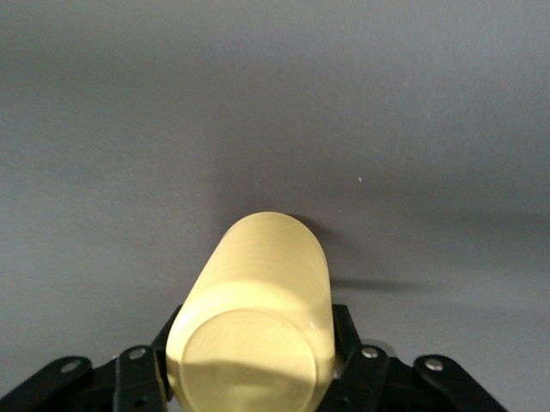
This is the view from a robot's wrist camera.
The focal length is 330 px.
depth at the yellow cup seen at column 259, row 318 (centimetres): 11.0
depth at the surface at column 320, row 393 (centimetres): 11.3
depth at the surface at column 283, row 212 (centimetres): 19.7
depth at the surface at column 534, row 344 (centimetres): 19.5
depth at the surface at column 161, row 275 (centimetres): 20.4
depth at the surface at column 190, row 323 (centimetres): 11.1
